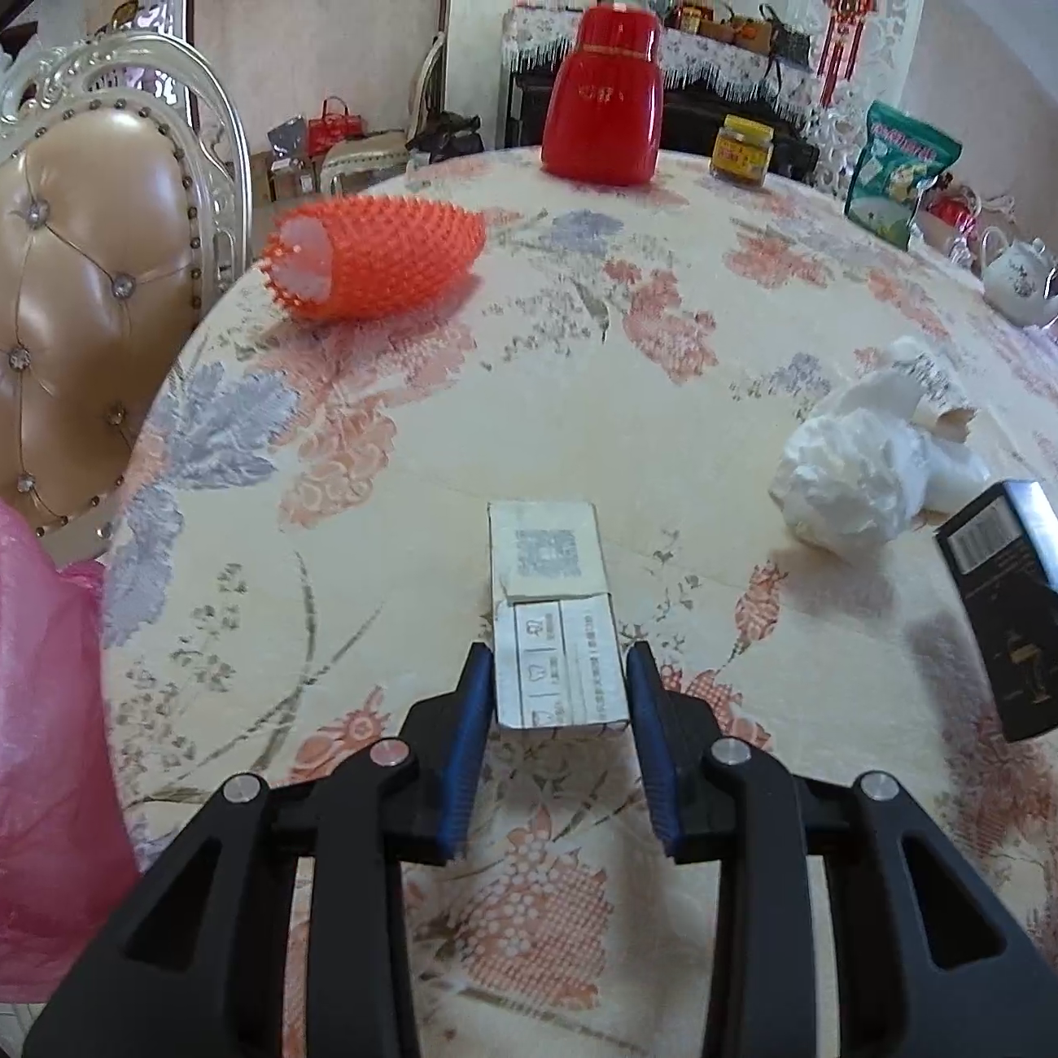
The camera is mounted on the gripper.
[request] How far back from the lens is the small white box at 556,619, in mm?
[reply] roughly 122 millimeters
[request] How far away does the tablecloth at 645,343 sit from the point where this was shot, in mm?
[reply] roughly 259 millimeters
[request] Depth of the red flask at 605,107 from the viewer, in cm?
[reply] roughly 39.2 centimeters
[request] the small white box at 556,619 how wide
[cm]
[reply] roughly 3.0 centimeters
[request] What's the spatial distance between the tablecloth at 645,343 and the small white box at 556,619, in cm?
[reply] roughly 19.2 centimeters
